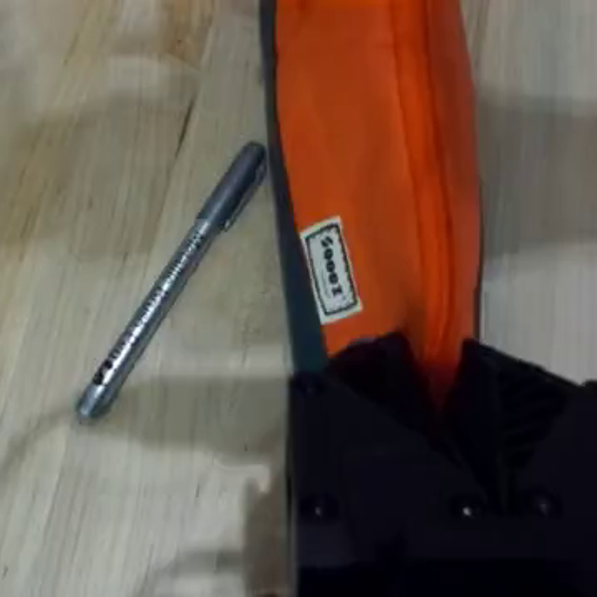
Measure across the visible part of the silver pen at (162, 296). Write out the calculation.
True size: about 14.6 cm
Opposite edges: (80, 421), (263, 146)
Apparent size = sqrt((263 - 80)^2 + (421 - 146)^2) = 330 px
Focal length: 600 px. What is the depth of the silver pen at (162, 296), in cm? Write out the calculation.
Distance = focal length * true size / apparent size = 600 * 14.6 / 330 = 26.5 cm
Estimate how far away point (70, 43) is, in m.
0.301
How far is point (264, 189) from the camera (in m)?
0.281
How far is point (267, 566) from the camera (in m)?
0.243
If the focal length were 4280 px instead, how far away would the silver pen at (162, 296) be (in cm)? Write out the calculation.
Distance = focal length * true size / apparent size = 4280 * 14.6 / 330 = 189.4 cm
